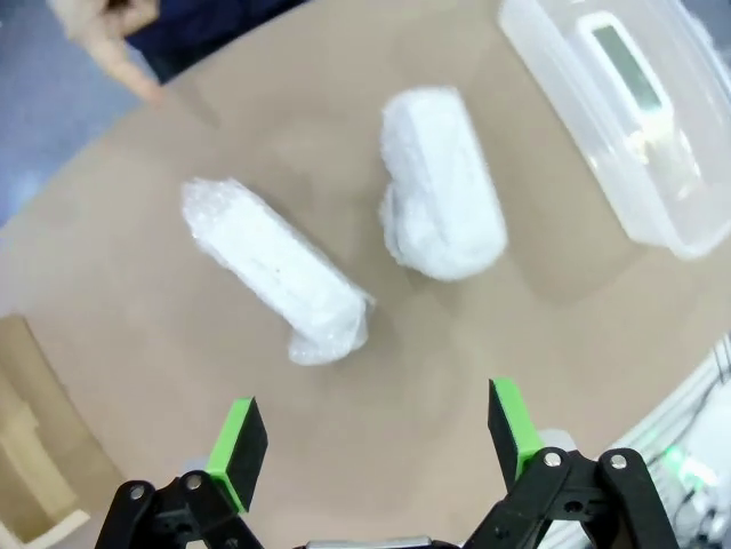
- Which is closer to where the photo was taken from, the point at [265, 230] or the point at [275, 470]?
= point at [265, 230]
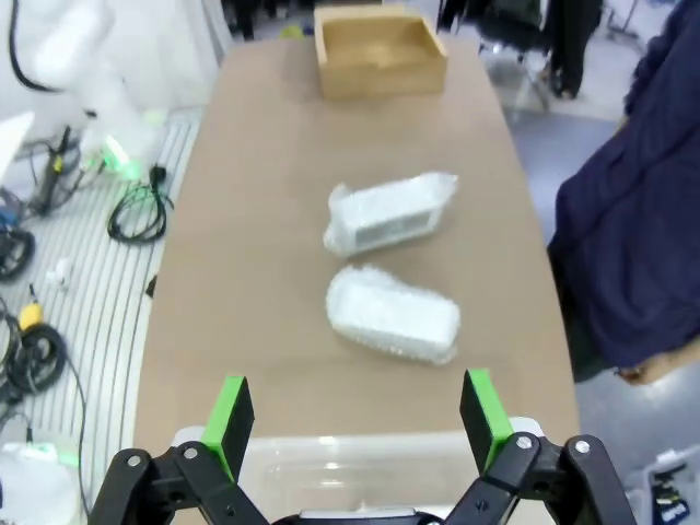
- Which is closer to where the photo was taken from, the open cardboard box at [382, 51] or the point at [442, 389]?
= point at [442, 389]
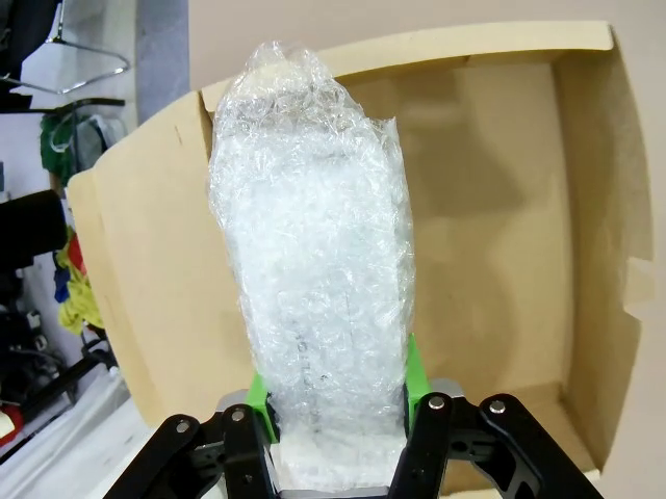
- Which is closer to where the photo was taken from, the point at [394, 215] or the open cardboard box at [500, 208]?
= point at [394, 215]
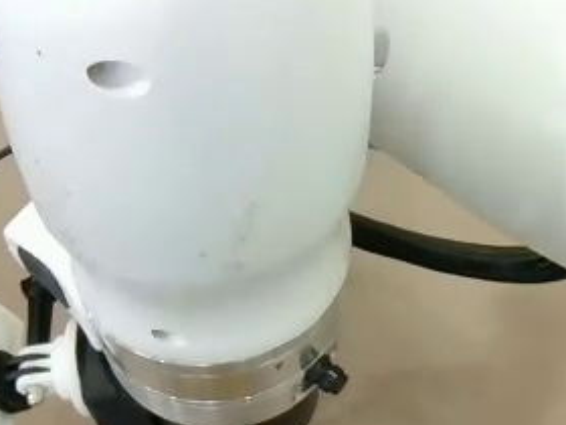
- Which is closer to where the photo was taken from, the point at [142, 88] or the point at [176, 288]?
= point at [142, 88]
